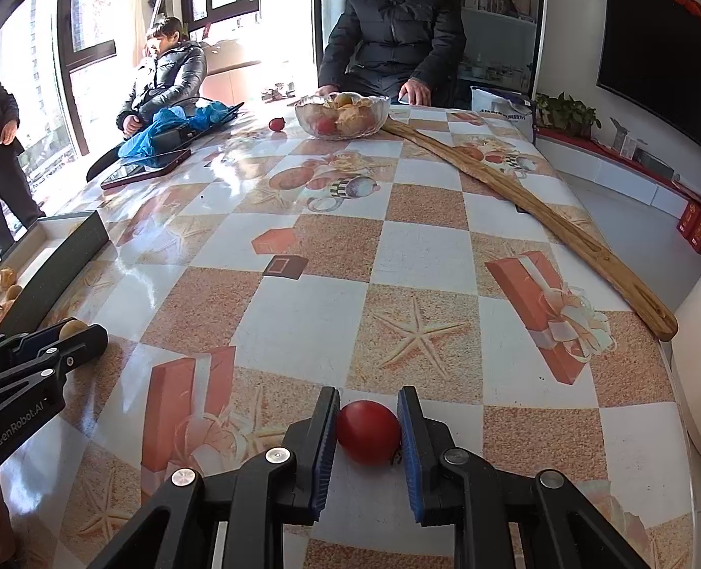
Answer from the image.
In terms of distance from the camera, does the point at (566, 294) exceed the point at (455, 211)?
A) No
B) Yes
A)
Kindly provide the distance between the point at (192, 337) and the point at (566, 294).
A) 22.1cm
B) 9.6cm
C) 6.4cm
D) 14.6cm
A)
I want the one farther from the camera, the point at (192, 337) or the point at (314, 391).
A) the point at (314, 391)
B) the point at (192, 337)
B)
How far into the scene is the point at (567, 360), counting from the camera?
A) 12.9cm
B) 24.7cm
A)
Report the depth value at the point at (485, 331).
A) 9.6cm
B) 14.7cm
C) 6.2cm
D) 4.0cm
B)
